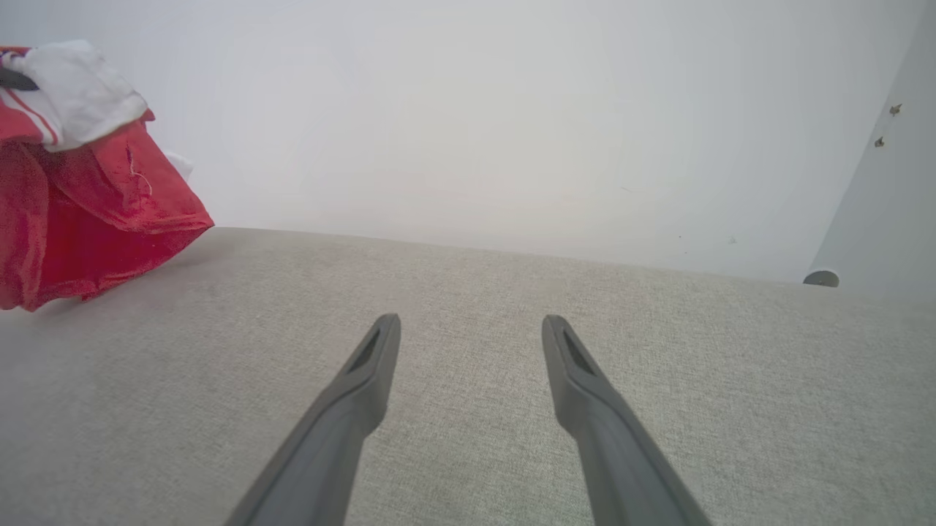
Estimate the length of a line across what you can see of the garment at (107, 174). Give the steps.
True span ≈ 21.7 cm
Edges: (107, 61), (107, 289)
Apparent span = 289 - 61 = 228 px
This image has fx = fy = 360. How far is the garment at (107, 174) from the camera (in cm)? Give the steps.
Distance from the camera = focal length * true span / apparent span = 360 * 21.7 / 228 = 34.3 cm
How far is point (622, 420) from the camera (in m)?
0.071
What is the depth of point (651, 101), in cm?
42.0
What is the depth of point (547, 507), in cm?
15.8
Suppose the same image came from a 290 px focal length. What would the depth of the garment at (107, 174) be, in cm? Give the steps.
Distance from the camera = focal length * true span / apparent span = 290 * 21.7 / 228 = 27.6 cm
